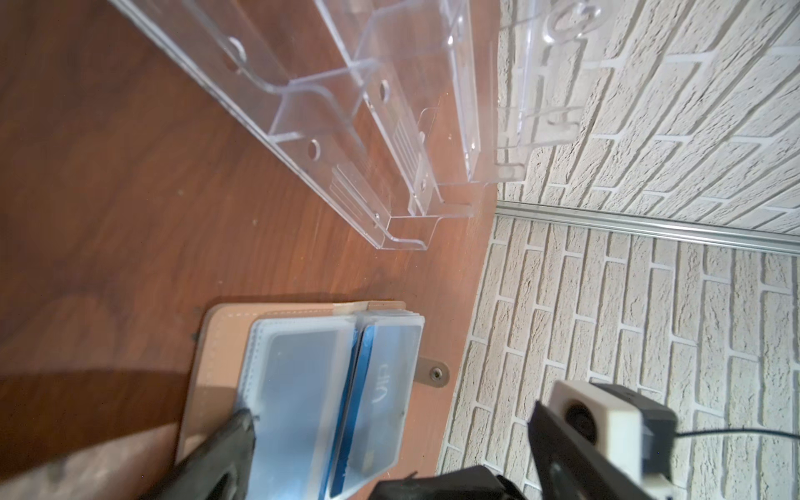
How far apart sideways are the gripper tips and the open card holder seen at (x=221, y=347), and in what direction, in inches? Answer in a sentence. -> The off-center distance of the open card holder seen at (x=221, y=347) from the gripper centerline is 2.1 in left.
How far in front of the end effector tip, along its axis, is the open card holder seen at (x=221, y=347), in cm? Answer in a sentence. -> In the pointing direction, the distance still to close between the jaws and the open card holder seen at (x=221, y=347) is 0.5 cm.
